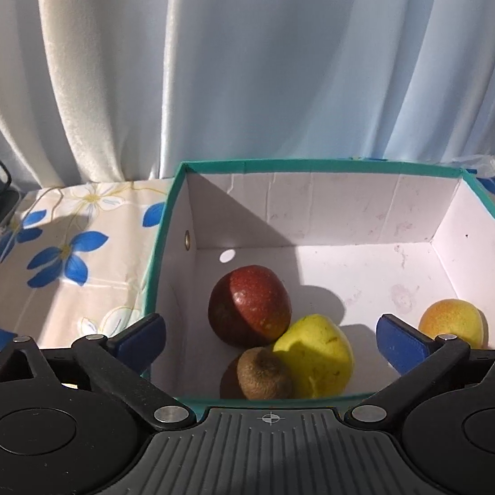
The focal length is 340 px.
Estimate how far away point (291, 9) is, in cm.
32.4
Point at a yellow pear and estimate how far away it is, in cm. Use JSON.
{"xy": [316, 355], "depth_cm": 21.3}
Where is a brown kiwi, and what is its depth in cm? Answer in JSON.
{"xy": [261, 374], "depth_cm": 19.6}
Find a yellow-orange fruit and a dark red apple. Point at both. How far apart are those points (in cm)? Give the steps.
Yellow-orange fruit: pixel (452, 321), depth ≈ 23.9 cm
Dark red apple: pixel (249, 305), depth ≈ 23.4 cm
Gap across the image ≈ 16.4 cm
Depth gap = 23.9 − 23.4 = 0.5 cm
Distance = √(gap across the image² + depth gap²) = √(16.4² + 0.5²) = 16.4 cm
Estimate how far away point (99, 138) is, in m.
0.38
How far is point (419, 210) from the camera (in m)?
0.34
